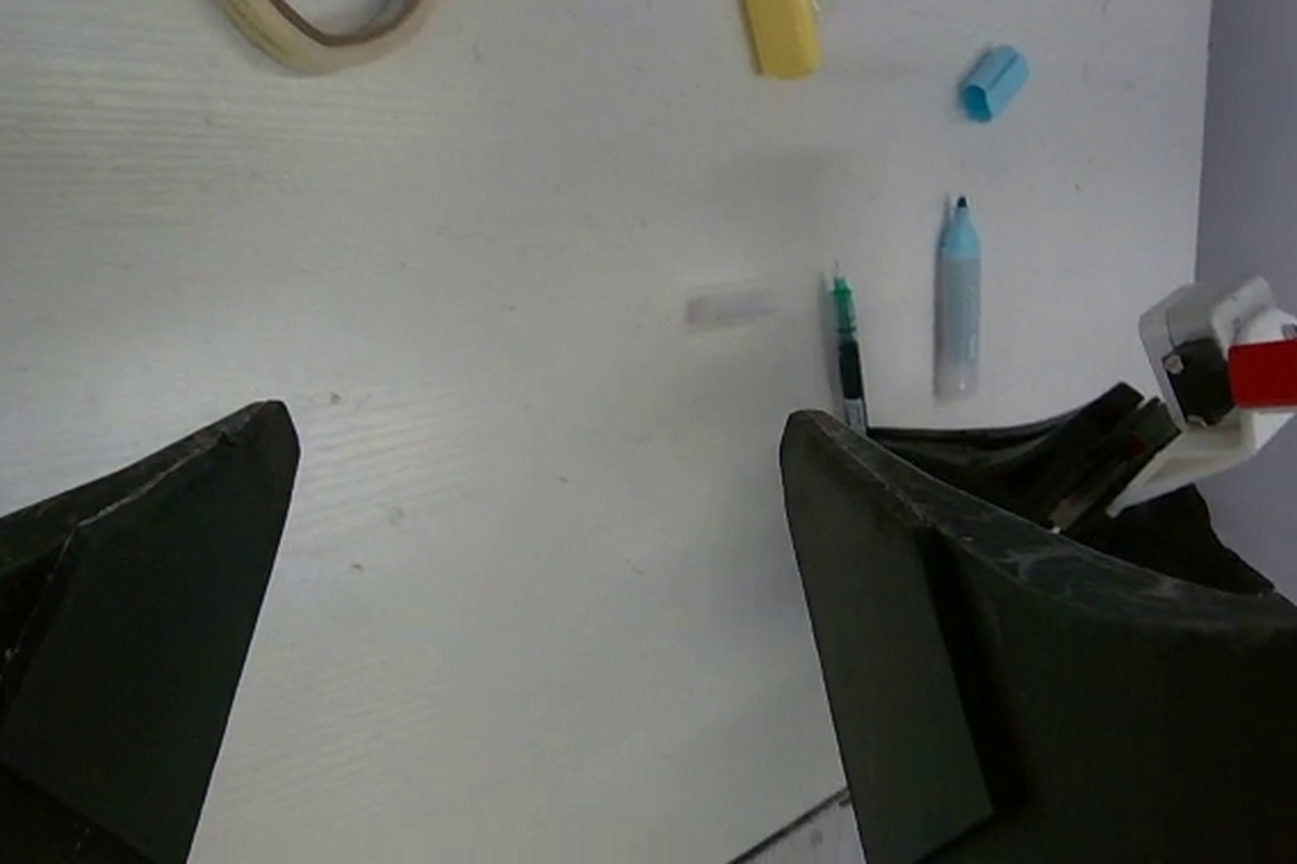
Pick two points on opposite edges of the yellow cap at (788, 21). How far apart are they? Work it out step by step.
Actual span ≈ 2.5 cm
Edge pixels: (750, 29), (815, 16)
Span in pixels = sqrt((815 - 750)^2 + (29 - 16)^2) = 66 px
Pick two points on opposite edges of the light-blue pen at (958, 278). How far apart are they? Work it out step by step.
Actual span ≈ 10.2 cm
Edge pixels: (956, 398), (960, 199)
Span in pixels = sqrt((960 - 956)^2 + (398 - 199)^2) = 199 px
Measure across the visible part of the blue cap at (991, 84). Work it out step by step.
Actual span ≈ 4.1 cm
Edge pixels: (965, 111), (1022, 54)
Span in pixels = sqrt((1022 - 965)^2 + (111 - 54)^2) = 81 px
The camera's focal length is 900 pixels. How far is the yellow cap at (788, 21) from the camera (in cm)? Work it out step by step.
Depth = focal length * actual span / span in pixels = 900 * 2.5 / 66 = 34.1 cm
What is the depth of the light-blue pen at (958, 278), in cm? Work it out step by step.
Depth = focal length * actual span / span in pixels = 900 * 10.2 / 199 = 46.1 cm
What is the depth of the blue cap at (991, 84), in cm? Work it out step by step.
Depth = focal length * actual span / span in pixels = 900 * 4.1 / 81 = 45.6 cm
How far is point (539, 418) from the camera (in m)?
0.317
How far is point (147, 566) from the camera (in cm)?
10.0
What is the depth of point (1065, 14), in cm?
50.8
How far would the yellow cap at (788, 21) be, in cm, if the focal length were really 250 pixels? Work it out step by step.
Depth = focal length * actual span / span in pixels = 250 * 2.5 / 66 = 9.5 cm
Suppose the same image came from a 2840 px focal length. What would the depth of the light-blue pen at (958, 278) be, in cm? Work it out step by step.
Depth = focal length * actual span / span in pixels = 2840 * 10.2 / 199 = 145.6 cm
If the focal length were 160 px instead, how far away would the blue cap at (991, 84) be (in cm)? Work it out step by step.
Depth = focal length * actual span / span in pixels = 160 * 4.1 / 81 = 8.1 cm
